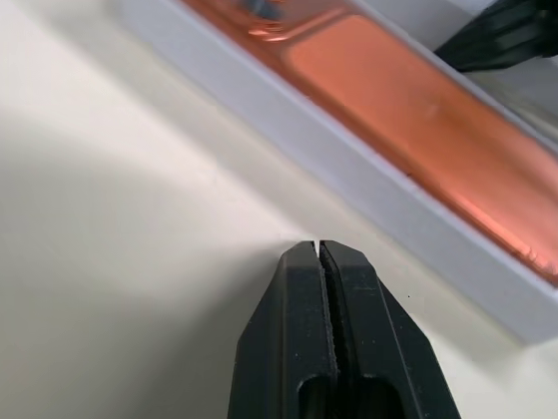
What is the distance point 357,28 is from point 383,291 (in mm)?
107

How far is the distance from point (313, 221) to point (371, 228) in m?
0.020

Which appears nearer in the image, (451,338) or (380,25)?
(451,338)

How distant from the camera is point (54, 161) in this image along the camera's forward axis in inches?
3.60

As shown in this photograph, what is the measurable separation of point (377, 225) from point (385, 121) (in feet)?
0.102

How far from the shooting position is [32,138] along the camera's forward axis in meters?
0.093

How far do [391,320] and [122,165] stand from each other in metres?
0.073

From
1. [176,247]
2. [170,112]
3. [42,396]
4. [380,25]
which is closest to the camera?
[42,396]

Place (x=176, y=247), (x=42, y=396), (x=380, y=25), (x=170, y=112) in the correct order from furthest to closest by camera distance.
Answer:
(x=380, y=25)
(x=170, y=112)
(x=176, y=247)
(x=42, y=396)

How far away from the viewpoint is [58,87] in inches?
4.13

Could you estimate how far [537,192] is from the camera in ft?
0.427

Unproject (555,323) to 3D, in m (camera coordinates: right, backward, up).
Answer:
(0.076, -0.106, -0.032)

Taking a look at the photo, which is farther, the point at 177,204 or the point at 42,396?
the point at 177,204

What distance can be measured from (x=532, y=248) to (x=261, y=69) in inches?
3.56

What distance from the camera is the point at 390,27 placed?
0.159 m

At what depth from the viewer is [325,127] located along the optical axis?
10.7 centimetres

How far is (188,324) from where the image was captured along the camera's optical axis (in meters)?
0.081

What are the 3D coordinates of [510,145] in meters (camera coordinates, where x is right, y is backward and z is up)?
(0.086, -0.145, 0.024)

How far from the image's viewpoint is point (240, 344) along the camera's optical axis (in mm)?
64

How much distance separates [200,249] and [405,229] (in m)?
0.060

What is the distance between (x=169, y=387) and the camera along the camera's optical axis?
0.074 meters

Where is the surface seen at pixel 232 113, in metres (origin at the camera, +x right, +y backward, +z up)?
(-0.015, -0.125, 0.030)

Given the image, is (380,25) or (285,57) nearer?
(285,57)
